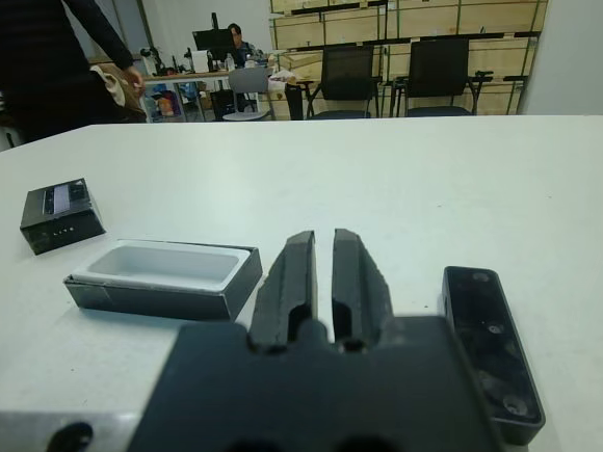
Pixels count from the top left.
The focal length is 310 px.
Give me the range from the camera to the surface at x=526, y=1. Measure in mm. 2082
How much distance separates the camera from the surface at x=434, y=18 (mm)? 2350
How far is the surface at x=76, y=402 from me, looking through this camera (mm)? 135
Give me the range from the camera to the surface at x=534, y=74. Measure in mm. 2205
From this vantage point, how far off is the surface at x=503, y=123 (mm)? 531
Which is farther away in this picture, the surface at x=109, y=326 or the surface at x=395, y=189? surface at x=395, y=189
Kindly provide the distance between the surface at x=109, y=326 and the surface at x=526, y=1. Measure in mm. 2986
